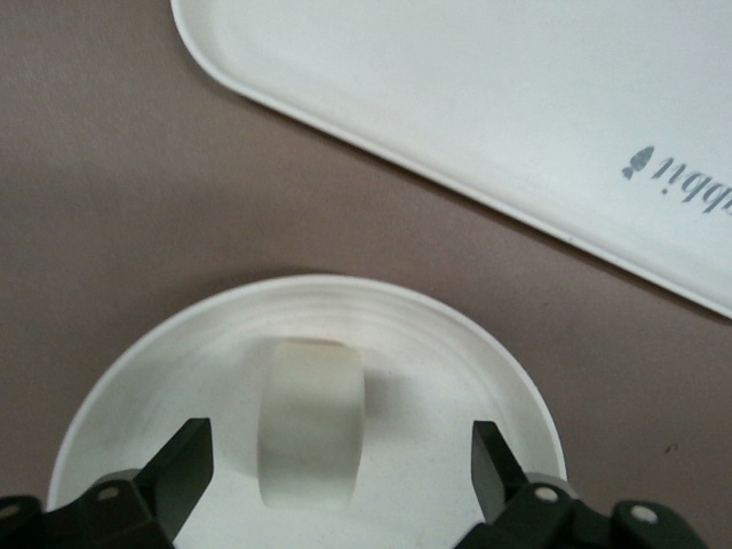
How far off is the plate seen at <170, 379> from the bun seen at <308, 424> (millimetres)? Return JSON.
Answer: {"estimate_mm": 61}
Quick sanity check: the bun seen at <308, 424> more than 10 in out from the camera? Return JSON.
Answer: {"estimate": false}
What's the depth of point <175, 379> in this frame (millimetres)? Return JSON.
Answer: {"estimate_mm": 169}
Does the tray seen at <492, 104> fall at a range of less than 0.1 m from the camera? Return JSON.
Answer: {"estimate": false}
